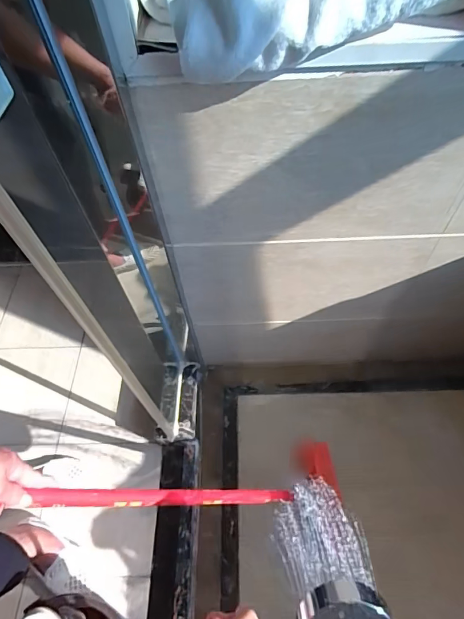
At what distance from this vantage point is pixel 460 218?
648 mm

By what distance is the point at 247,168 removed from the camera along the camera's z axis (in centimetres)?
56.8

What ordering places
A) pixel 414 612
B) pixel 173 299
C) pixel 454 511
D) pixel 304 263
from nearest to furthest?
1. pixel 304 263
2. pixel 414 612
3. pixel 454 511
4. pixel 173 299

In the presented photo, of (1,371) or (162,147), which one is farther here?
(1,371)

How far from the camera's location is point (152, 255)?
4.364 ft

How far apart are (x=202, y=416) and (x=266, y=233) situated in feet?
2.16

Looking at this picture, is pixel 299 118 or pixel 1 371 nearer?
pixel 299 118

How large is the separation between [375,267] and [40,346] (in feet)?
3.43

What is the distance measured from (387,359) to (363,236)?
554 mm

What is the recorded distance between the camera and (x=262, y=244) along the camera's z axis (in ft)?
2.33

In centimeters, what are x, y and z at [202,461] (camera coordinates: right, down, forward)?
(-7.9, 40.5, 106.6)

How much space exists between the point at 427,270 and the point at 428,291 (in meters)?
0.08

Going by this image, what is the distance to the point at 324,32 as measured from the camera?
37.2 cm

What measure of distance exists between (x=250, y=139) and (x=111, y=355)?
1.193ft

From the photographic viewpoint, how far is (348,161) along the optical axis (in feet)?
1.81

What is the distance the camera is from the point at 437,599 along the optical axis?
85.3 cm

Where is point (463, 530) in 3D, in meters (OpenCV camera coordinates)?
(0.538, 0.509, 0.915)

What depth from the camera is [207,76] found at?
1.406 feet

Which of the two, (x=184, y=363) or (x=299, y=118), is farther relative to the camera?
(x=184, y=363)

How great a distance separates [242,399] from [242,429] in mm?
83

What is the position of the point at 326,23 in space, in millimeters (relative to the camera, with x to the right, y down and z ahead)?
(93, -283, 366)

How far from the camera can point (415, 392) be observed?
1.10 m

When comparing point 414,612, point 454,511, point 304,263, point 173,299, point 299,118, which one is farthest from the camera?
point 173,299
